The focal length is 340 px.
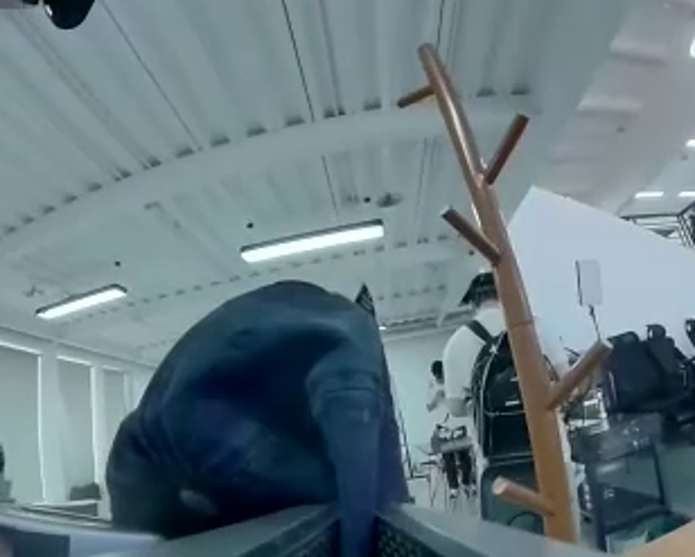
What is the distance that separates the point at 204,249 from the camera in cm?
323.7

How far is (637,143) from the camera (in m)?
6.002

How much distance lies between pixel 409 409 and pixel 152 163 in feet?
16.096

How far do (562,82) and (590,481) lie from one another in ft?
7.240

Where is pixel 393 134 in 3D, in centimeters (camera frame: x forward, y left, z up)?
(205.8, -27.6, 89.1)

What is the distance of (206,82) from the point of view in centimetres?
172.3

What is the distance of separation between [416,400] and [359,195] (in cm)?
377.4

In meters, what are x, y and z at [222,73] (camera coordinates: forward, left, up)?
(1.698, 0.662, 1.117)

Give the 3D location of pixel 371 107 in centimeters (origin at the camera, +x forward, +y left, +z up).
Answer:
(208.3, -14.1, 107.9)

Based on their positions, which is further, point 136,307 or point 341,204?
point 136,307

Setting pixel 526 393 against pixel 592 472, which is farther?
pixel 592 472

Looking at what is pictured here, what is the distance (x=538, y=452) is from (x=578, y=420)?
220.6cm

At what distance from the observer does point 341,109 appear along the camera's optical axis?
6.788 ft

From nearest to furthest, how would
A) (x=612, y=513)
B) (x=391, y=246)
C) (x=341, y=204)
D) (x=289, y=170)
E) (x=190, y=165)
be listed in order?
(x=612, y=513) < (x=190, y=165) < (x=289, y=170) < (x=341, y=204) < (x=391, y=246)

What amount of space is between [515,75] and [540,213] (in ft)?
8.558

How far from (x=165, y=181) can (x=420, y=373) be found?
4.746 m

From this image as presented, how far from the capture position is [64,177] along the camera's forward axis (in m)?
1.974

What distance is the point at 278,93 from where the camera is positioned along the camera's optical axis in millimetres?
1890

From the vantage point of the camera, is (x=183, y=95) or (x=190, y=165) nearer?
(x=183, y=95)

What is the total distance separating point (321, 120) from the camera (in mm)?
2096

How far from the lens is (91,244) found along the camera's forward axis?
270.5cm

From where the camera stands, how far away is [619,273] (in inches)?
141.16

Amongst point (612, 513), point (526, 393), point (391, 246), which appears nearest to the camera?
point (526, 393)
